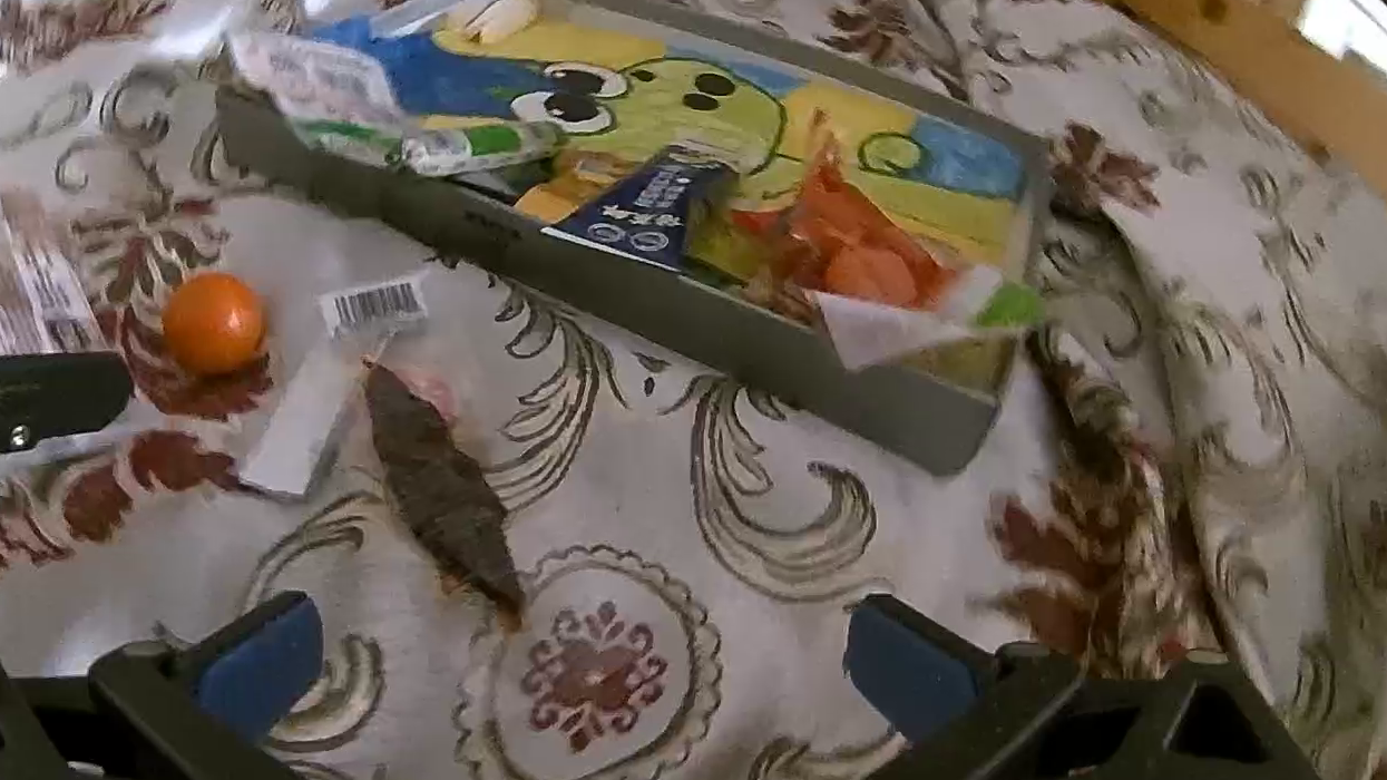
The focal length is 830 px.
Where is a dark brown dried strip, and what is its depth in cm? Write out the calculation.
Location: (442, 486)
Edge pixels: (402, 521), (482, 468)
Apparent size = sqrt((482 - 402)**2 + (521 - 468)**2) = 96 px
Actual size ~ 2.7 cm
Depth = focal length * actual size / apparent size = 830 * 2.7 / 96 = 23.3 cm
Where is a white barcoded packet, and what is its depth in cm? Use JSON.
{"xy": [331, 386], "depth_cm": 25.2}
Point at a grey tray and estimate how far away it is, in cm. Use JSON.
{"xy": [665, 319], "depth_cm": 27.4}
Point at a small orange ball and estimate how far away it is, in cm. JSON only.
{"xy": [216, 321], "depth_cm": 25.0}
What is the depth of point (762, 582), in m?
0.224
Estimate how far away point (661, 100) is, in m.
0.440
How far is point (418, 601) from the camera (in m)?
0.209
